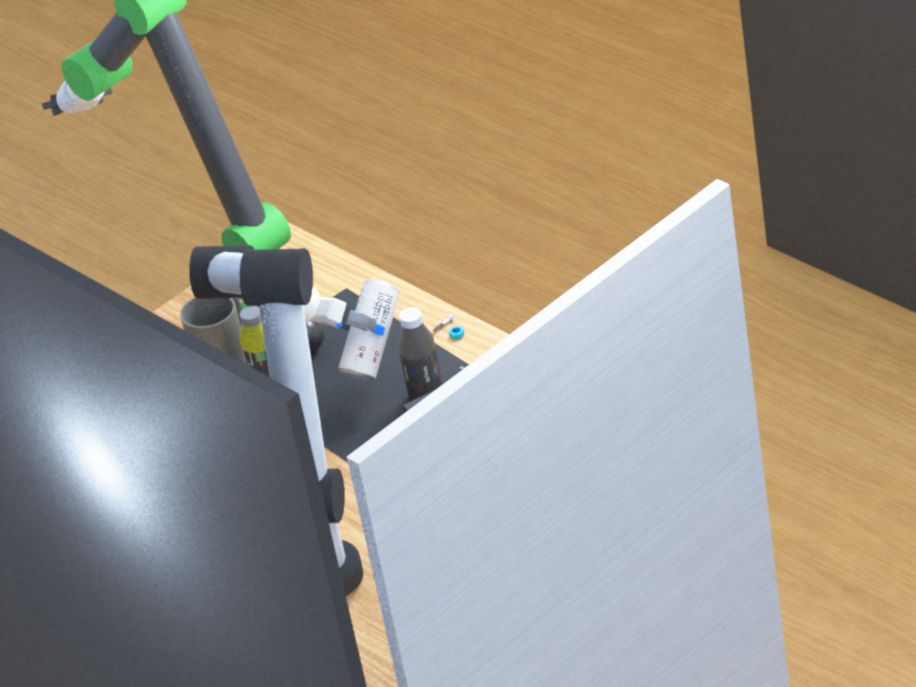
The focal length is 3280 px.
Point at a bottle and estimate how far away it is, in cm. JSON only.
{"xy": [417, 355], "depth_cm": 448.9}
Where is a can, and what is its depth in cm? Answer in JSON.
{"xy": [368, 343], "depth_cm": 451.5}
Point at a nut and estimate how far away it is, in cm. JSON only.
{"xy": [456, 333], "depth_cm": 465.4}
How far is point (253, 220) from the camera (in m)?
4.636
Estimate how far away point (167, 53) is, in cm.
452.6
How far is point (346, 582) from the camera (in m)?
4.257
